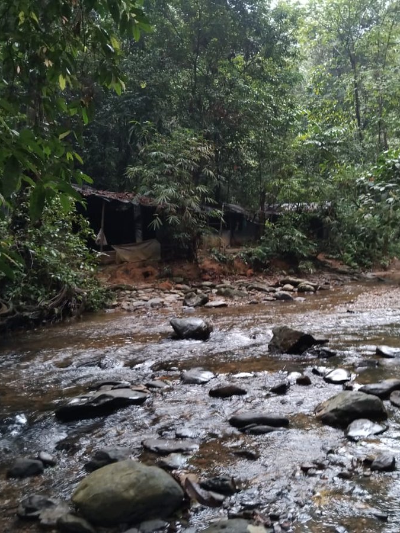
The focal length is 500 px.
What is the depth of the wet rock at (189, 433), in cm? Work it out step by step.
Endpoints: (174, 432), (204, 432)
Actual size ~ 21.1 cm
Size in pixels = 204 - 174 = 30 px
Distance from the camera = focal length * actual size / size in pixels = 500 * 21.1 / 30 = 351.7 cm
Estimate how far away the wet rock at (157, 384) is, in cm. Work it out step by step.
Endpoints: (145, 383), (170, 386)
Actual size ~ 23.8 cm
Size in pixels = sqrt((170 - 145)**2 + (386 - 383)**2) = 25 px
Distance from the camera = focal length * actual size / size in pixels = 500 * 23.8 / 25 = 476.0 cm
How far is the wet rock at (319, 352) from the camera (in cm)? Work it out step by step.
Endpoints: (306, 352), (337, 353)
Actual size ~ 34.9 cm
Size in pixels = sqrt((337 - 306)**2 + (353 - 352)**2) = 31 px
Distance from the camera = focal length * actual size / size in pixels = 500 * 34.9 / 31 = 562.9 cm
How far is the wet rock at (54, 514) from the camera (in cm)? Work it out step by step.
Endpoints: (62, 502), (42, 526)
Actual size ~ 15.1 cm
Size in pixels = sqrt((62 - 42)**2 + (526 - 502)**2) = 31 px
Distance from the camera = focal length * actual size / size in pixels = 500 * 15.1 / 31 = 243.5 cm
